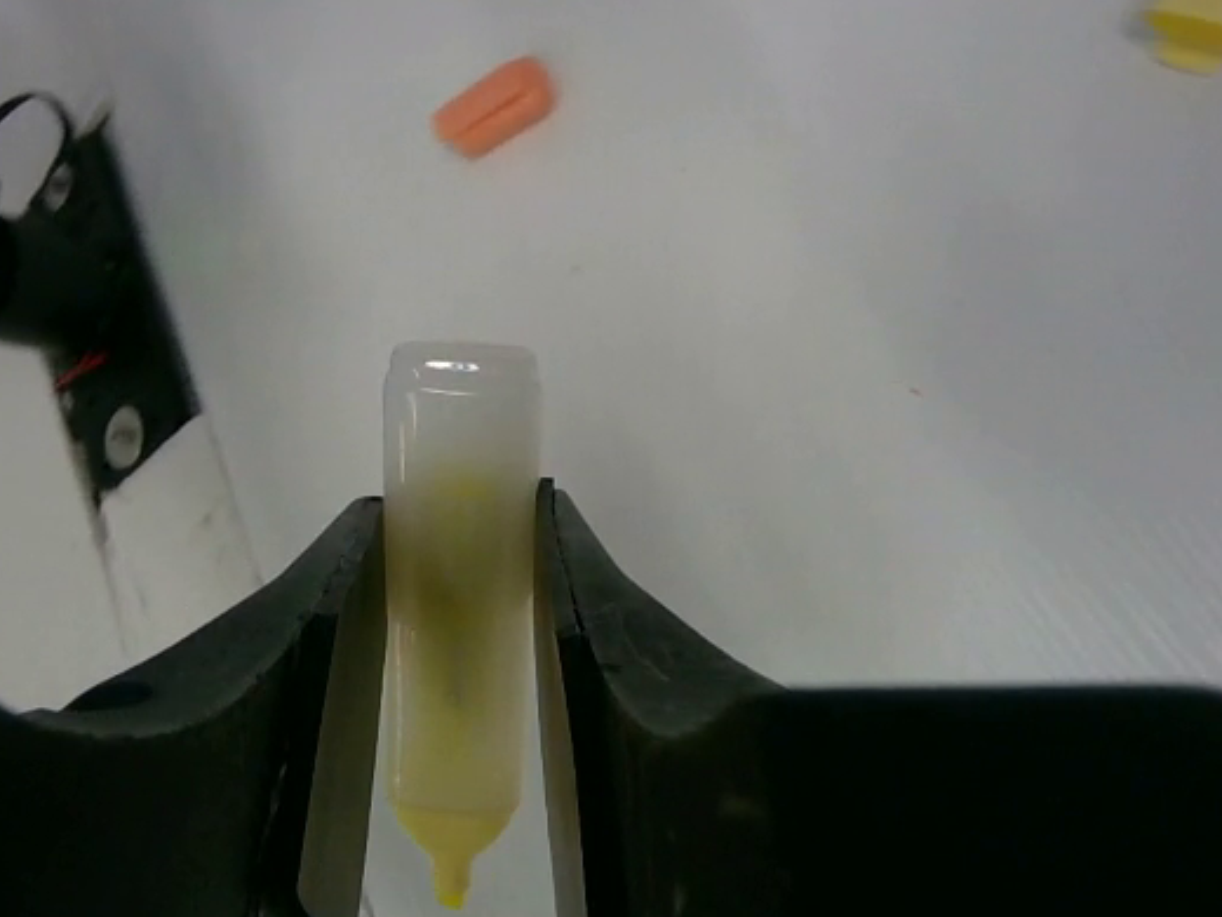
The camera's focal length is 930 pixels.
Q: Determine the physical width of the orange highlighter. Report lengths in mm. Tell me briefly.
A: Approximately 24 millimetres.
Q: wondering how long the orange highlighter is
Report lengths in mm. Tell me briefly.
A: Roughly 44 millimetres.
